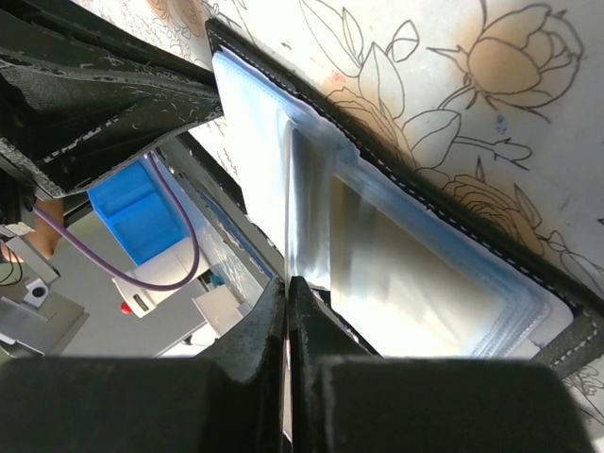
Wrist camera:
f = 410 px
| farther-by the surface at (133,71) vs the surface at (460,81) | 0.07 m |
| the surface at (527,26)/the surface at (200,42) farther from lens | The surface at (200,42) |
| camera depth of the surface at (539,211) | 0.08 m |
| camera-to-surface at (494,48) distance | 0.07 m |
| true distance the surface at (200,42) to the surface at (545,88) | 0.15 m |
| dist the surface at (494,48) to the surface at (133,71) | 0.12 m |
